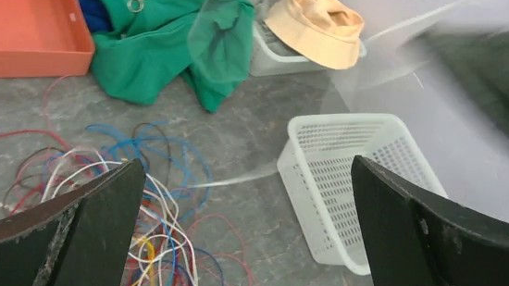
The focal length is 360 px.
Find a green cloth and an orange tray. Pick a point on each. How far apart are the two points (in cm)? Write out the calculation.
Green cloth: pixel (192, 29), depth ≈ 60.4 cm
Orange tray: pixel (17, 19), depth ≈ 55.2 cm
Gap across the image ≈ 26.2 cm
Depth gap = 60.4 - 55.2 = 5.2 cm
Distance = √(gap across the image² + depth gap²) = √(26.2² + 5.2²) = 26.7 cm
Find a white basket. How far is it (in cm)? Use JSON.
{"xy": [318, 199], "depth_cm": 53.9}
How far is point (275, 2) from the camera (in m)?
0.89
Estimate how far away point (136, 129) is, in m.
0.56
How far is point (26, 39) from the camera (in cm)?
54.4
